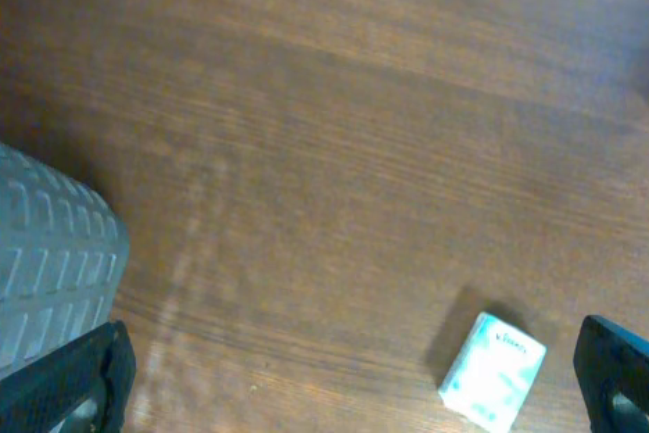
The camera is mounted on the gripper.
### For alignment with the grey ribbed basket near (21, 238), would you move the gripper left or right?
Left

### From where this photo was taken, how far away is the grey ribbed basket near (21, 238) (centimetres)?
Approx. 22.4 cm

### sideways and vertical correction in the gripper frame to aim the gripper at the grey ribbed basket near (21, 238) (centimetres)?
16.8 cm left, 5.0 cm down

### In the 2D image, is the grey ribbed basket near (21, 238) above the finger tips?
Yes

